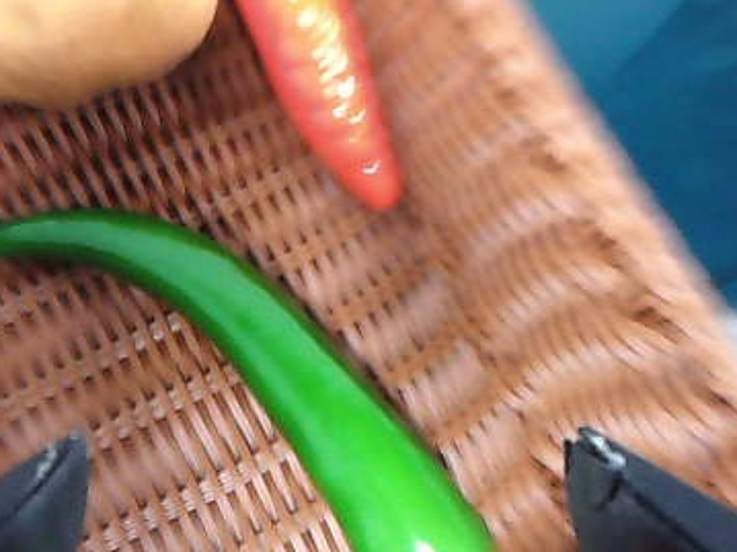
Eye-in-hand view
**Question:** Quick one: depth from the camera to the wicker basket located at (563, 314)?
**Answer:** approximately 0.248 m

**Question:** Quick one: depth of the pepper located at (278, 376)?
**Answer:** approximately 0.232 m

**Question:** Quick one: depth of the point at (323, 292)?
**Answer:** approximately 0.270 m

